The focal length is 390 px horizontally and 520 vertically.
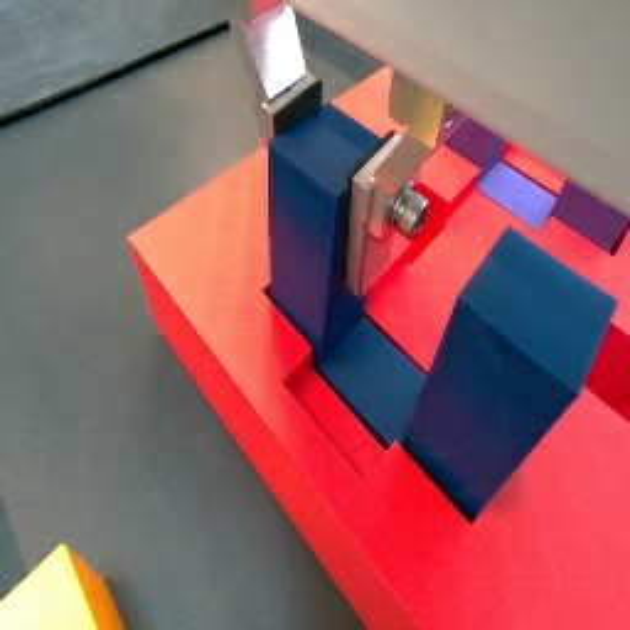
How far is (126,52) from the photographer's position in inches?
14.03

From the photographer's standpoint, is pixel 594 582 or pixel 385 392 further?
pixel 385 392

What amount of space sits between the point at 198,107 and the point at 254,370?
0.838ft

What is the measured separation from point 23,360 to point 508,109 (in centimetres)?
24.3

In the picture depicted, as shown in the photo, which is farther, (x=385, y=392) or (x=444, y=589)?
(x=385, y=392)

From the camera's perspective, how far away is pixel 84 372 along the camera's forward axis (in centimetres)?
20.6

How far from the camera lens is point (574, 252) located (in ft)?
0.611

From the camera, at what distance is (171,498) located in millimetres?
177

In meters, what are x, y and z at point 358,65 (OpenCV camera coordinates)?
(0.050, -0.187, 0.382)

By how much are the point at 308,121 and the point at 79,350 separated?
16.3 centimetres

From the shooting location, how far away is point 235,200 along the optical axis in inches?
7.70

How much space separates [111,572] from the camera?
6.34 inches

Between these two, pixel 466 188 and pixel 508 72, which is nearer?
pixel 508 72

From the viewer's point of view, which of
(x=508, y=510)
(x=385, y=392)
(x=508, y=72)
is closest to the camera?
(x=508, y=72)

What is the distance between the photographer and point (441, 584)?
0.114 metres

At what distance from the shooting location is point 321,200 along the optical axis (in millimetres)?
120

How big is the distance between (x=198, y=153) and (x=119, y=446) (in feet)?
0.610

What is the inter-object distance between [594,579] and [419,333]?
0.283 feet

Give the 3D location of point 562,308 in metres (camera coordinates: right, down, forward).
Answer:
(0.066, -0.001, 0.099)

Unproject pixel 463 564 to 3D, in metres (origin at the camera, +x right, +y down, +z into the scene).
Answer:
(0.048, 0.058, 0.117)

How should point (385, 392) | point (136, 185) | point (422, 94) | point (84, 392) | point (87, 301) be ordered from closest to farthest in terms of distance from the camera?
point (422, 94), point (385, 392), point (84, 392), point (87, 301), point (136, 185)

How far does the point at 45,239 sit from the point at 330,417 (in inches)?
8.69

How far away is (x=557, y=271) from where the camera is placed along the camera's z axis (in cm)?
10.5
